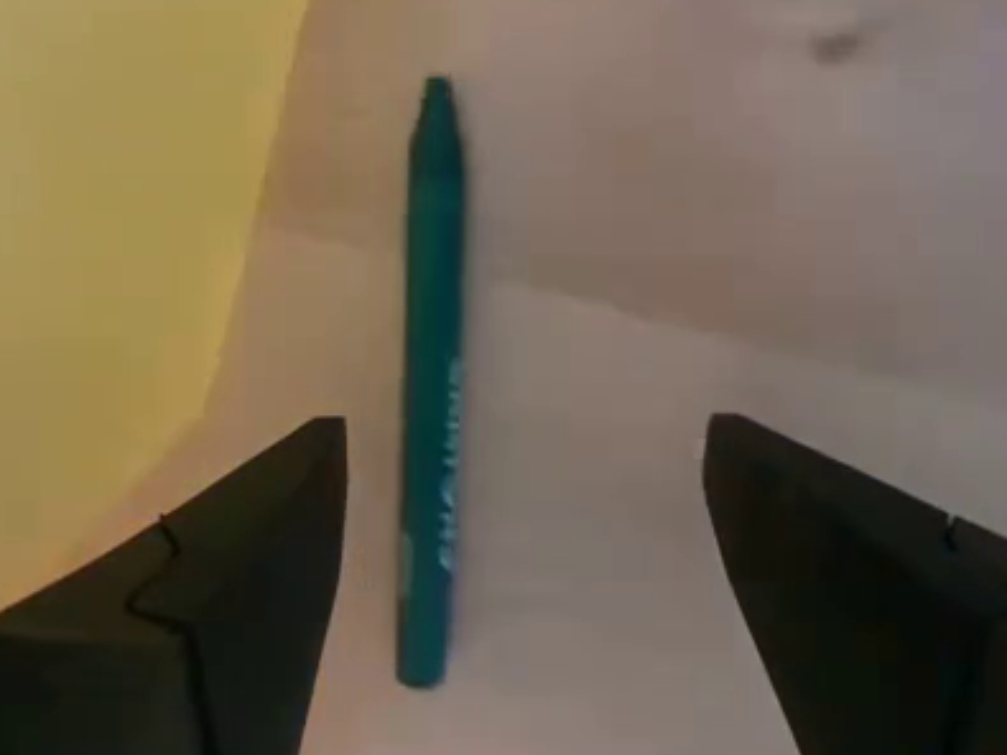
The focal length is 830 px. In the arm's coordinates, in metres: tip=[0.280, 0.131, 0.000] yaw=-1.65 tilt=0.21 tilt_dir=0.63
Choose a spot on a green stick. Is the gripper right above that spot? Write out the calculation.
Green stick: pixel (429, 381)
Going straight down, the gripper lands at: (535, 432)
Offset right in the image ≈ -0.015 m
Offset up in the image ≈ 0.008 m
Image right, in the arm's axes = (cos(yaw), sin(yaw)) = (cos(-1.65), sin(-1.65)) = (-0.079, -0.997)
Image up, in the arm's axes = (-sin(yaw), cos(yaw)) = (0.997, -0.079)
Move = offset right · image right + offset up · image up = -0.015 · (-0.079, -0.997) + 0.008 · (0.997, -0.079) = (0.009, 0.014) m
Target = tip + move = (0.280, 0.131) + (0.009, 0.014) = (0.289, 0.145) m
Distance to move = √(0.009² + 0.014²) = 0.017 m
Lined up (within 0.02 m)? 0.017 < 0.02, so yes
